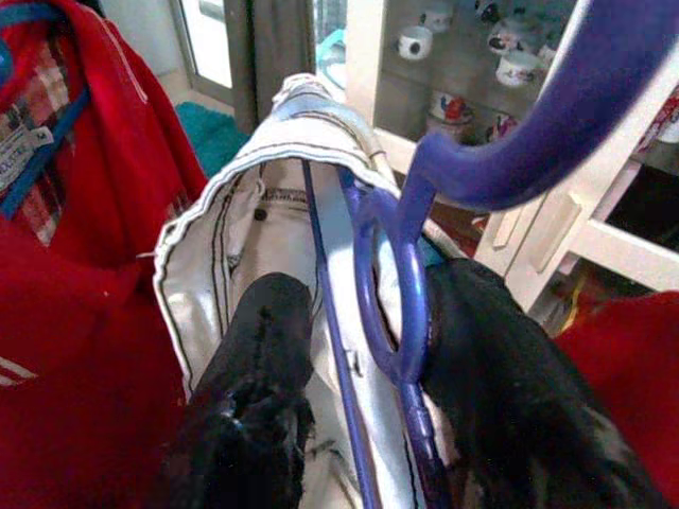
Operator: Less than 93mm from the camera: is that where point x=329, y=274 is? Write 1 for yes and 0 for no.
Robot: 0
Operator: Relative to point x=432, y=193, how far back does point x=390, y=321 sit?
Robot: 25mm
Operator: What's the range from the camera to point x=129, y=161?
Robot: 316mm
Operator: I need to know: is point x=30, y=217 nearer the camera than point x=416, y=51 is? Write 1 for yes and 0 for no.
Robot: 1
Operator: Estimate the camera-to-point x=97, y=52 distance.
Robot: 283mm
